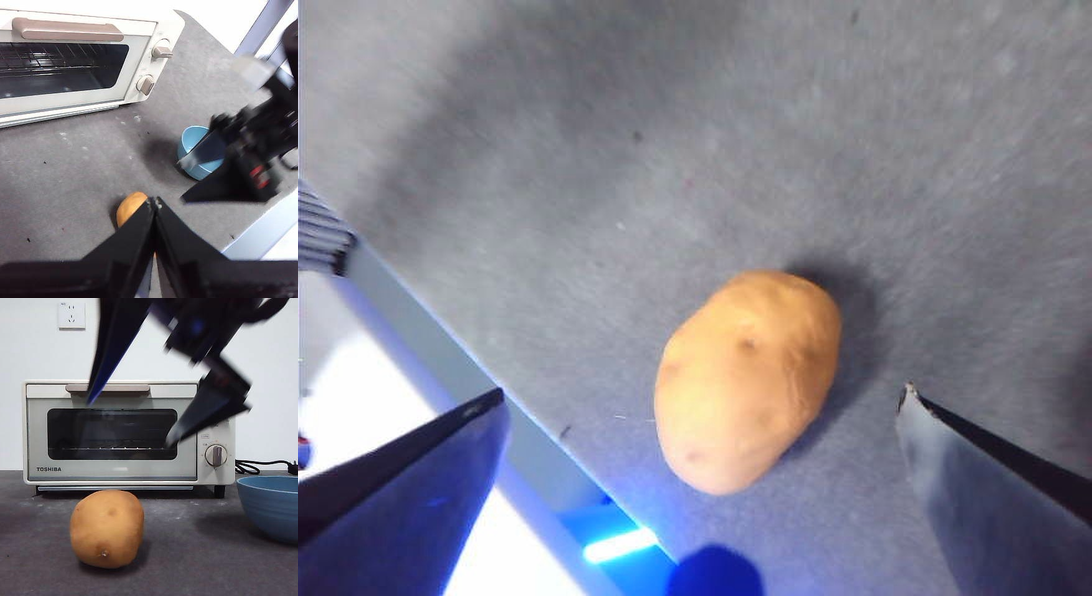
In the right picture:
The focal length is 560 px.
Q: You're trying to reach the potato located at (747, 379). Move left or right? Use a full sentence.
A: Relative to my fingers, the potato located at (747, 379) is on my right.
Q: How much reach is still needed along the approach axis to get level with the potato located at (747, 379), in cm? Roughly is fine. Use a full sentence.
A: The potato located at (747, 379) lies ahead of the gripper tips, along the gripper axis, by 6 cm.
